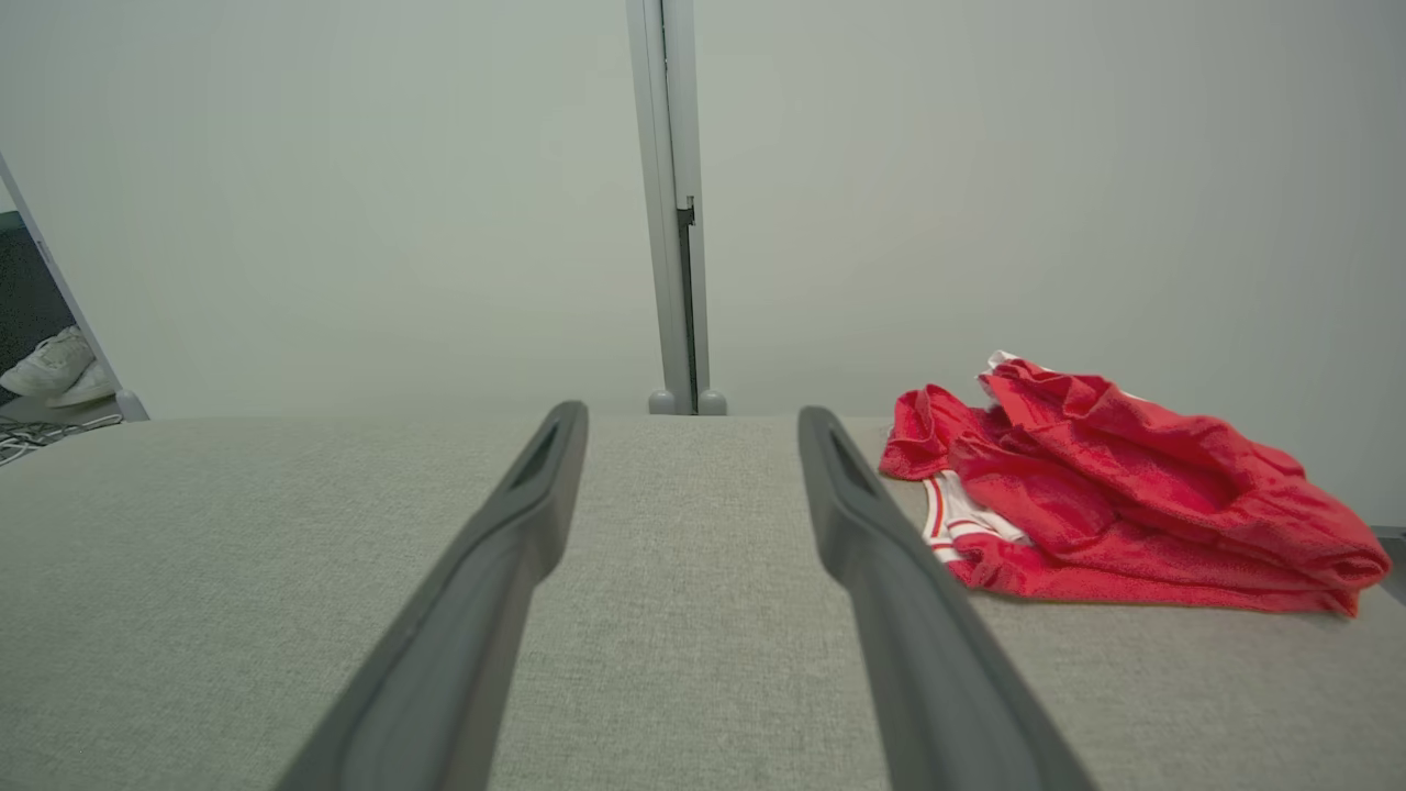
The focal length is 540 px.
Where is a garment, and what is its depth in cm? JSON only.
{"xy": [1109, 504], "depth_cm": 26.6}
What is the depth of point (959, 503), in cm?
30.8
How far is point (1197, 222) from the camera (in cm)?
55.7
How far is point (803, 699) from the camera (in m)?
0.215
